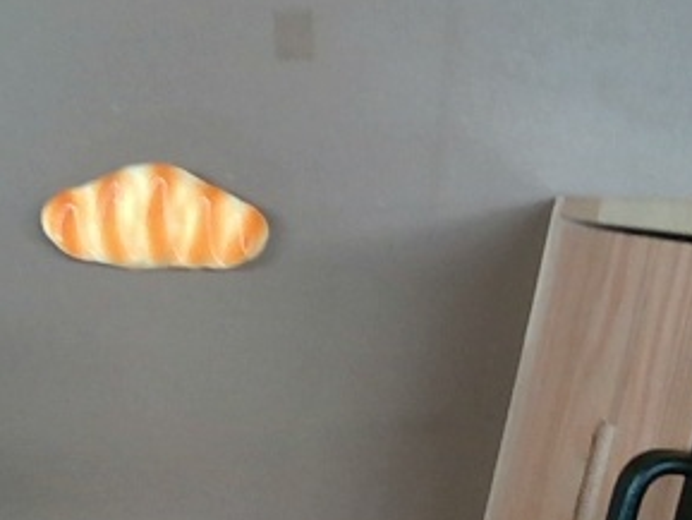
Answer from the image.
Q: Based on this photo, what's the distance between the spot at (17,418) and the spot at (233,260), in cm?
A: approx 17.8 centimeters
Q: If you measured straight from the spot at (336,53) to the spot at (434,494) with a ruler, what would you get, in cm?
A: Approximately 29.0 centimeters.
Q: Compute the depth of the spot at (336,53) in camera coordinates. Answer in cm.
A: Close to 58.7 centimeters.
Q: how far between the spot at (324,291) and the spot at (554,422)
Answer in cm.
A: Around 16.4 centimeters, point to point.
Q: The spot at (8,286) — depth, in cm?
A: About 57.8 centimeters.
